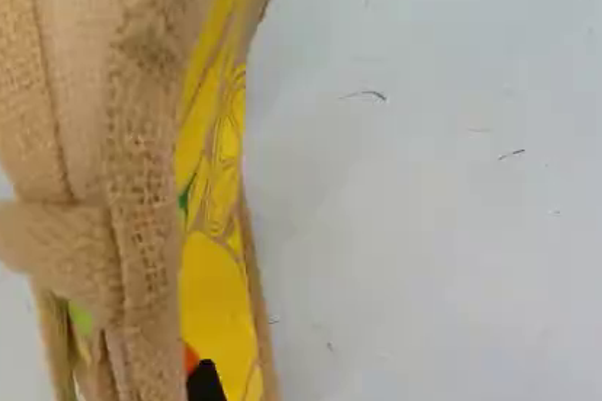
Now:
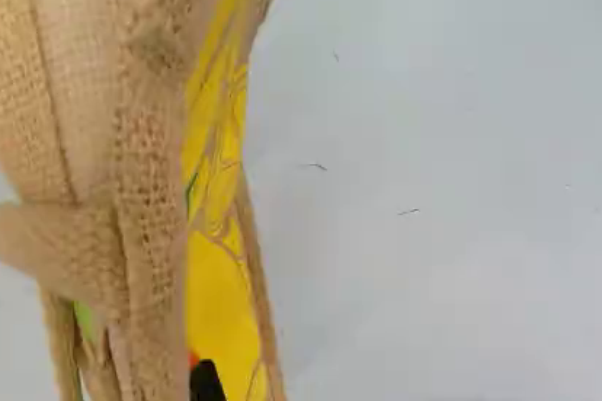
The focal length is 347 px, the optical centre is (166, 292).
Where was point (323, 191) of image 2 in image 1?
[385, 130]
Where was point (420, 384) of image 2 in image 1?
[525, 395]
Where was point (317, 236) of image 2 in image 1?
[379, 200]
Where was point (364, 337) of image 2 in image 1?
[449, 340]
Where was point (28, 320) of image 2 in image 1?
out of view
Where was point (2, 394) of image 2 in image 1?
out of view
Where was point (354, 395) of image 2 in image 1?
out of view
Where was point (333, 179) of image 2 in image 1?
[400, 110]
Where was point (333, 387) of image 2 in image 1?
out of view
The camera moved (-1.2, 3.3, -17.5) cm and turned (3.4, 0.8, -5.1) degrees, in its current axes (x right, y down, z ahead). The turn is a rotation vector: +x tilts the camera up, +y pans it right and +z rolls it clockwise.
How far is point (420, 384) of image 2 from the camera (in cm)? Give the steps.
Same point in image 1: (525, 395)
Lens distortion: too large to triangulate
Depth by eye ≈ 58.6 cm
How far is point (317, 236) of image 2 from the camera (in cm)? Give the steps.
Same point in image 1: (379, 200)
Lens distortion: small
With the camera's turn undone = (379, 200) rotated by (-3.4, -0.8, 5.1) degrees = (376, 241)
Shift in x = 376 - 317 = 59 px
Pixels from centre = 376 - 166 = 210 px
Depth = (focal length * move right - pixels from centre * move ahead) / shift = (347 * (-1.2) - 210 * (-17.5)) / 59 = (-416.4 - (-3675)) / 59 = 3258.6 / 59 = 55.2 cm
